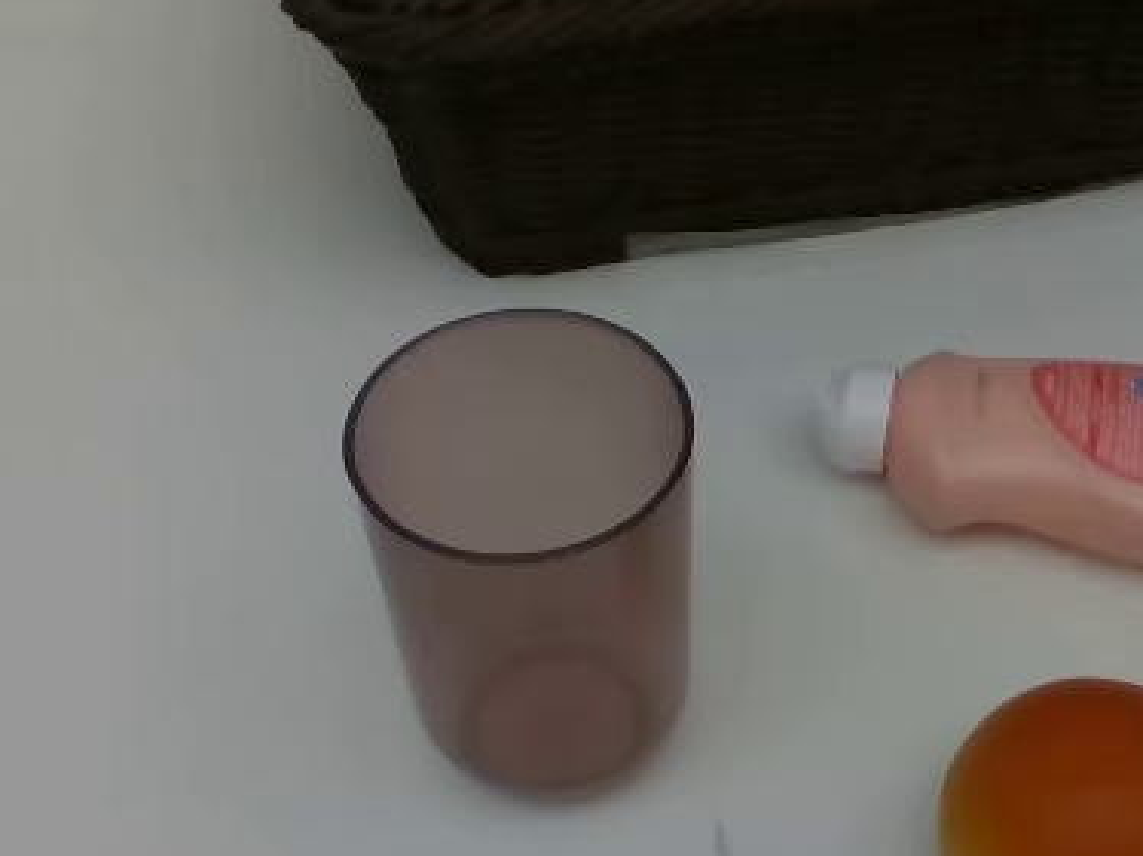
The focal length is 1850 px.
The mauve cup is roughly 0.06 meters across.
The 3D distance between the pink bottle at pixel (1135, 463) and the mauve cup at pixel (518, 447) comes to 0.15 meters.
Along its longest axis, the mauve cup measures 0.11 meters.
